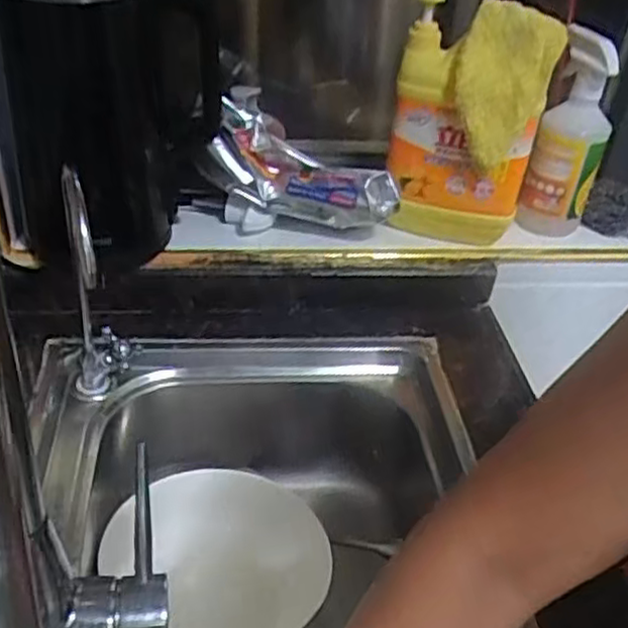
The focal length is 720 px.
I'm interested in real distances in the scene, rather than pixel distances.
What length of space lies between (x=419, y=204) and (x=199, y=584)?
1.514 feet

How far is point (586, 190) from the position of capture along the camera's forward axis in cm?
83.8

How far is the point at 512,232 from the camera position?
82.4 cm

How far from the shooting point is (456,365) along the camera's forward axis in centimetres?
73.1

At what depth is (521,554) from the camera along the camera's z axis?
1.086 feet

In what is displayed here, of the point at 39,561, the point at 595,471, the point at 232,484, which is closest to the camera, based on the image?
the point at 595,471

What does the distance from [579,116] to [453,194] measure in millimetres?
166

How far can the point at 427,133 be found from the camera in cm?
77.2

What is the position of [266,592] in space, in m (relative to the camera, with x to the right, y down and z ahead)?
(-0.048, 0.275, 0.702)

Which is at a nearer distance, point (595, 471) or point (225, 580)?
point (595, 471)

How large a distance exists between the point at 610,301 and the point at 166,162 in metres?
0.54

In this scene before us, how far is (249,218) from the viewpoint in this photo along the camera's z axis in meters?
0.82

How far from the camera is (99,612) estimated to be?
447mm

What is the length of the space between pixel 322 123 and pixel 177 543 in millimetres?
705

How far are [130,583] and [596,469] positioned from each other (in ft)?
0.99

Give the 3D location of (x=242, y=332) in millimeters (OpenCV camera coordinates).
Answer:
(-76, 20, 763)

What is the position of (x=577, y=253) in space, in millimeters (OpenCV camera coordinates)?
(307, -70, 853)

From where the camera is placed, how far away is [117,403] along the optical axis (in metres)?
0.70

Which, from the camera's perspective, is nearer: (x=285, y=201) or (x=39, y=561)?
(x=39, y=561)

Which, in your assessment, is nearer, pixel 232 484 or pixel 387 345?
pixel 232 484

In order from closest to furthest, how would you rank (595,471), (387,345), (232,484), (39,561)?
(595,471), (39,561), (232,484), (387,345)

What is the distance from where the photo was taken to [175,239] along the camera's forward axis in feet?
2.62

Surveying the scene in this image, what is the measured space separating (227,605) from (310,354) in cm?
26.3
